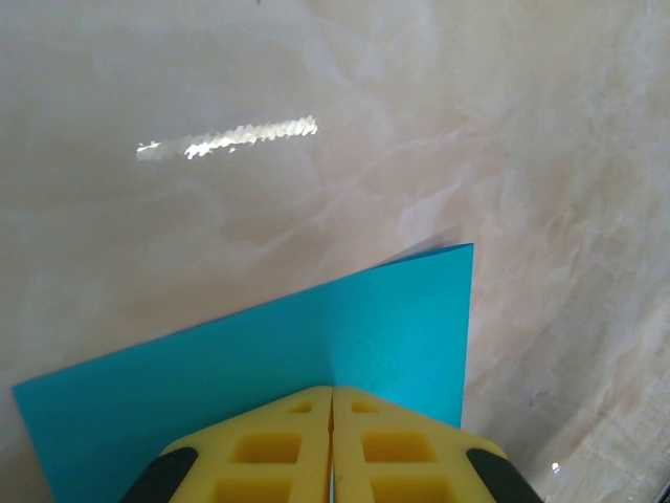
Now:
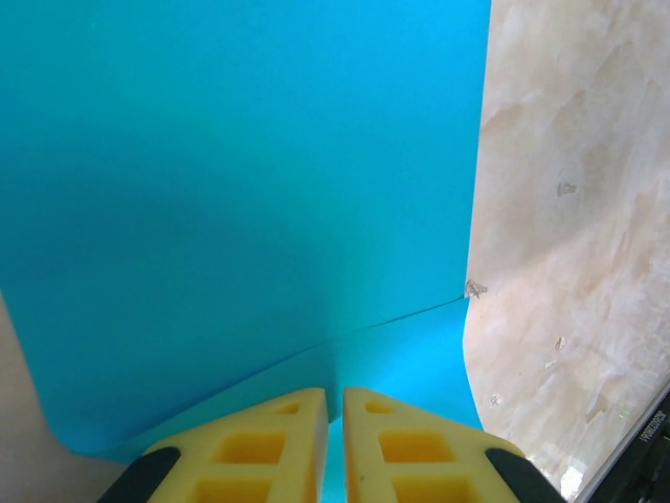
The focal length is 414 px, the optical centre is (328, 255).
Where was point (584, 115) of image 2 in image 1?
[552, 339]
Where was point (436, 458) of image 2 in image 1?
on the gripper
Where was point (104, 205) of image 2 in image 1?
out of view
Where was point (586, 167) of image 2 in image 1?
[558, 370]
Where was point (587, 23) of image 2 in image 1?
[548, 281]
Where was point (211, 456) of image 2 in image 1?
on the gripper
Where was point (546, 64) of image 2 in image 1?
[509, 331]
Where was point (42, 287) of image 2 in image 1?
out of view
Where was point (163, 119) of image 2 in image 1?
out of view
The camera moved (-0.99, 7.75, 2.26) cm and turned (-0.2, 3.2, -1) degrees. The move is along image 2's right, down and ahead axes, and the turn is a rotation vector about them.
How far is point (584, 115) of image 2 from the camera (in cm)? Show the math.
Match in image 1: (552, 339)
Lens distortion: small
Corrected for the turn = (552, 339) rotated by (0.2, -3.2, 1) degrees = (521, 339)
Disparity in y = 339 - 115 = 224 px
Pixels from centre = 339 - 255 = 84 px
Depth = (focal length · move down - pixels from centre · move ahead) / disparity = (414 · 7.75 - 84 · 2.26) / 224 = (3208.5 - 189.84) / 224 = 3018.66 / 224 = 13.5 cm
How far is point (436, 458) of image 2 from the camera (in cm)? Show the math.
Match in image 1: it moves with the camera, so can't triangulate
Depth by eye ≈ 7.0 cm
